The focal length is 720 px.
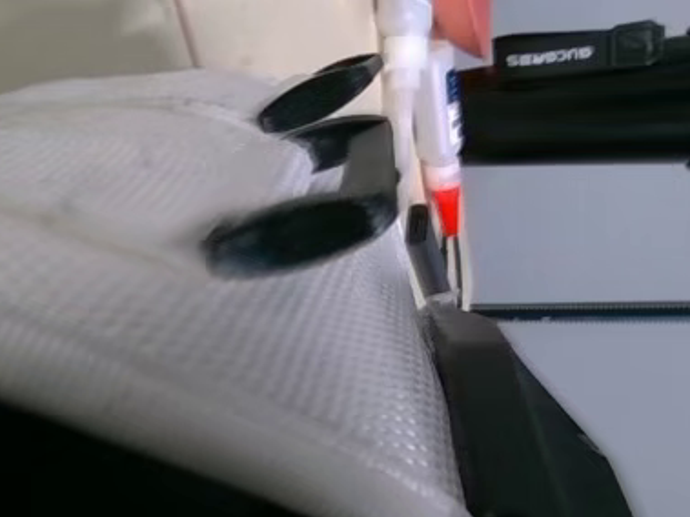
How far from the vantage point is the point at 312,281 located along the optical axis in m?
0.065

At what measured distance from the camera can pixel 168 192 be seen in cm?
6.6

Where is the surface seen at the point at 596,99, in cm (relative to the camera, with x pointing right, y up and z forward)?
(15.4, 9.8, 44.1)

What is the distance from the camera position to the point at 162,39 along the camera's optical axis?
15.7 centimetres

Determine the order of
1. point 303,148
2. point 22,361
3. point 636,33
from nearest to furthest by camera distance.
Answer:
point 22,361
point 303,148
point 636,33

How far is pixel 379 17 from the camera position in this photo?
361 mm

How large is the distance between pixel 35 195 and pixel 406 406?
0.125ft

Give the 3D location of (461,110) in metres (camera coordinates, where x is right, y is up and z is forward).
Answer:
(0.075, 0.096, 0.464)

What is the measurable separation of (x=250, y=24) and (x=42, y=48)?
0.091 metres

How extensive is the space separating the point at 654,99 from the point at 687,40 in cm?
4.0

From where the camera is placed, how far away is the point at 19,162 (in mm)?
66

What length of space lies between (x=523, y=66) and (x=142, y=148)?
411 mm

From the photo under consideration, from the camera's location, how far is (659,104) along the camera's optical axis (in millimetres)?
432

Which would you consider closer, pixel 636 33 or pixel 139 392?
pixel 139 392

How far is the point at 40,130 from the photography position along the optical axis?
0.072 m

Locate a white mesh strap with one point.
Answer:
(102, 252)

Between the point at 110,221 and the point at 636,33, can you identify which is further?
the point at 636,33

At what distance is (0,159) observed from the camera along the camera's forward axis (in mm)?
66
